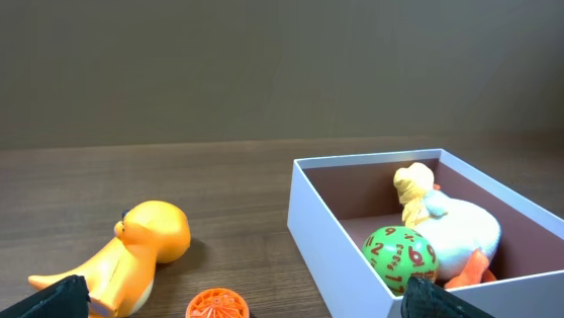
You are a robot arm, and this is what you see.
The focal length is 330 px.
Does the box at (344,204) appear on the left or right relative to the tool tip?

right

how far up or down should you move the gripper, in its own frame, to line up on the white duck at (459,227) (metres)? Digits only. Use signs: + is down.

0.104

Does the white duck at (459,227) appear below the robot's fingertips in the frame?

No.

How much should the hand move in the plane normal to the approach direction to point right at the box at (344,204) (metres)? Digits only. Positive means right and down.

(0.119, 0.137)

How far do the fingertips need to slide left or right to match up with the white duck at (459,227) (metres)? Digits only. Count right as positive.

0.198

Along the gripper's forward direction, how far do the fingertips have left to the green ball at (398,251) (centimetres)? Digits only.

15.3

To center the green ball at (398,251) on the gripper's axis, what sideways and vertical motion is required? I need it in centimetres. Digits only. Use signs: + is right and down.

(13.0, 10.9)

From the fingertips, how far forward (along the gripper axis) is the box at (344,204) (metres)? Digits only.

0.278

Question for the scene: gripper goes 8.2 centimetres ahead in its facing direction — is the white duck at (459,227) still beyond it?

Yes.

